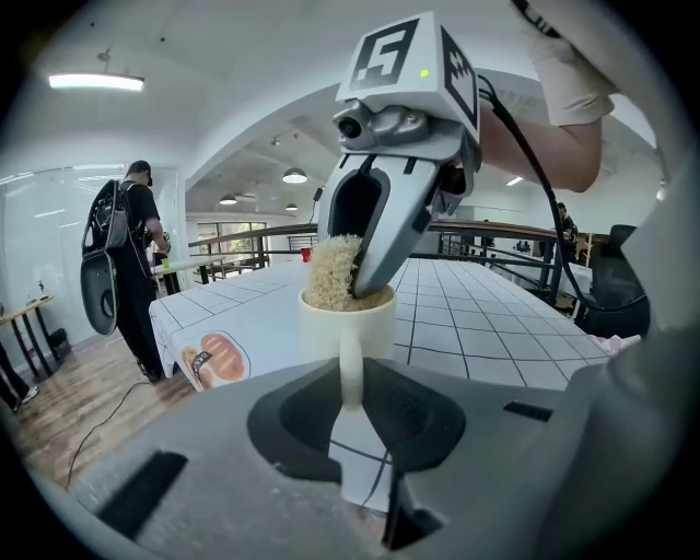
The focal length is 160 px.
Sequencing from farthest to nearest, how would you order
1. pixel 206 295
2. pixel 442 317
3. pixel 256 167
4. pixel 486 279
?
pixel 256 167 → pixel 486 279 → pixel 206 295 → pixel 442 317

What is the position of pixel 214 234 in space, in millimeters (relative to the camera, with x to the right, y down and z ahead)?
(-5020, -1644, 4937)

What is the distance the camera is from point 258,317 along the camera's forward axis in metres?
0.284

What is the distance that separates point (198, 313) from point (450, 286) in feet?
2.116

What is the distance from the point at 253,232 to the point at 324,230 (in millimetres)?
1839

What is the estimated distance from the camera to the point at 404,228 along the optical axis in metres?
0.106

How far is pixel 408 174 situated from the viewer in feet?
0.337

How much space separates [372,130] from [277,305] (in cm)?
34.2

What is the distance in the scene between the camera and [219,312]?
0.963 feet

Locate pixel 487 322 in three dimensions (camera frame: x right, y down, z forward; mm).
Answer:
(238, 75, 242)

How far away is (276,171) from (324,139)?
2.221 m

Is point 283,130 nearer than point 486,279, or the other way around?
point 486,279

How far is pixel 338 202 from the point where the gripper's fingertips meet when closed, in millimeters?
128

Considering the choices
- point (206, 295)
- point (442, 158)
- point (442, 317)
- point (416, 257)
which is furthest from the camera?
point (416, 257)

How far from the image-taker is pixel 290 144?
3559 millimetres

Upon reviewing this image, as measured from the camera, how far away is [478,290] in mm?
402

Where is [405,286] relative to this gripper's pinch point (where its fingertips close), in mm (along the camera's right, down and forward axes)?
(141, -35, 349)

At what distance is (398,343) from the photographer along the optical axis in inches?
8.33

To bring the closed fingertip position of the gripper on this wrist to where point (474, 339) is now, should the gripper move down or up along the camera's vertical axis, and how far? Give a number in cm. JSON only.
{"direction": "down", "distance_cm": 3.4}

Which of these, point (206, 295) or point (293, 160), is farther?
point (293, 160)

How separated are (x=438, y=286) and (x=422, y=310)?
18.7 centimetres

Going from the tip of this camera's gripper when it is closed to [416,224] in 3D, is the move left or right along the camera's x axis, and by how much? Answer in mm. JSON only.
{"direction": "right", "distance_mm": 36}

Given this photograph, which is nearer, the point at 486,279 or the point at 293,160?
the point at 486,279

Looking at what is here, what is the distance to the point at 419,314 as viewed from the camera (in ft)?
0.947

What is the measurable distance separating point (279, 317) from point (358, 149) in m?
0.285

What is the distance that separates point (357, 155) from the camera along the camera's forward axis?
128 mm

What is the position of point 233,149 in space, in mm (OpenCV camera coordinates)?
(-1533, -1682, 1532)
